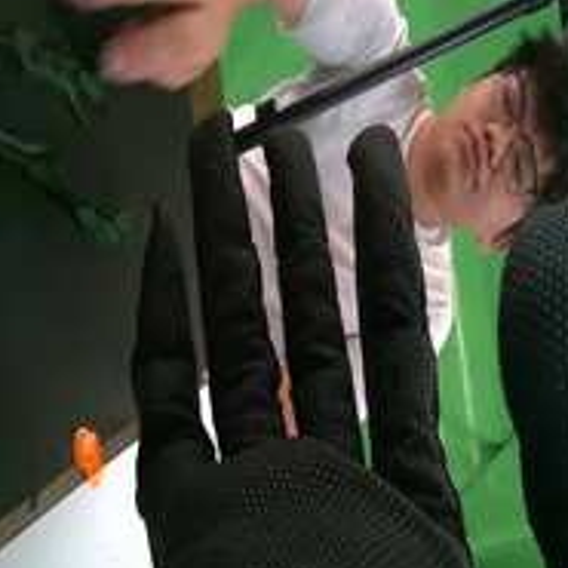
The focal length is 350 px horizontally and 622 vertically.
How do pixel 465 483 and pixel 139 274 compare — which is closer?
pixel 139 274

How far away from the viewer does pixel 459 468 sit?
130.0cm

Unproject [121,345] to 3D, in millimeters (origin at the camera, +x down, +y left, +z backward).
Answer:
(23, 107, -231)

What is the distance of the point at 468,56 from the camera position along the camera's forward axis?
1.33 metres

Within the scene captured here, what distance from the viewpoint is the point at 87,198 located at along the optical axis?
21.9cm

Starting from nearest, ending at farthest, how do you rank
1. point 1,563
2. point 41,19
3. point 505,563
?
point 1,563
point 41,19
point 505,563

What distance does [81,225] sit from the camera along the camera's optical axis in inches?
8.26

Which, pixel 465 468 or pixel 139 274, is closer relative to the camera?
pixel 139 274

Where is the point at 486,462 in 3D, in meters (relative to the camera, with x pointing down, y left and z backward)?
(0.380, -0.768, -1.279)

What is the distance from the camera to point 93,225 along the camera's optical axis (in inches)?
8.56

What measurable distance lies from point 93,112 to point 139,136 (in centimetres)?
5.2

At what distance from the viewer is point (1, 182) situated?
16.6 centimetres

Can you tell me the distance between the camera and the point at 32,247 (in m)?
0.18

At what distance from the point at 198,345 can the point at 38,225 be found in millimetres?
173

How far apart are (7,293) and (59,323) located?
0.03 metres

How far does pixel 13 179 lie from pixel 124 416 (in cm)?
9.7

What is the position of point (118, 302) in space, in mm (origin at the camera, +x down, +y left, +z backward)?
(7, 111, -235)

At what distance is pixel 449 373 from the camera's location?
1331mm

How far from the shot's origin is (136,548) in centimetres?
22.2

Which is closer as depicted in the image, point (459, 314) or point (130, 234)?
point (130, 234)

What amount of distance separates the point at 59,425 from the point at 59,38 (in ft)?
0.44

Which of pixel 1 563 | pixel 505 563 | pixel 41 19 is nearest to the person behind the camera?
pixel 1 563

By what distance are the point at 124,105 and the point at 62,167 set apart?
7.9 cm
